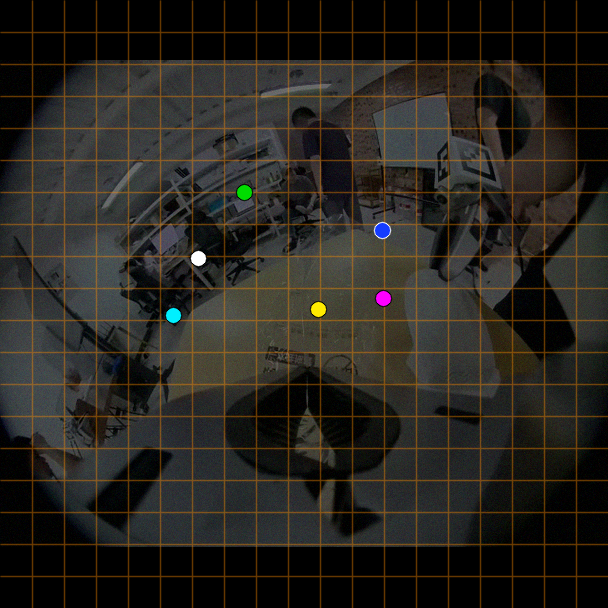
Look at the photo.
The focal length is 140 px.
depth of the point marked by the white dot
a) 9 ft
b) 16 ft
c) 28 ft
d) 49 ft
a) 9 ft

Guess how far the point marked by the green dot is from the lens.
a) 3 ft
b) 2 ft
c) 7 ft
c) 7 ft

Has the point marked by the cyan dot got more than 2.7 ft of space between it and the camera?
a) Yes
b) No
a) Yes

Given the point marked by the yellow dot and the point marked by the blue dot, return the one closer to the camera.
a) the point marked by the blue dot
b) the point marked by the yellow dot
b) the point marked by the yellow dot

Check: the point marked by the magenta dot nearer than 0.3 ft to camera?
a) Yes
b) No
b) No

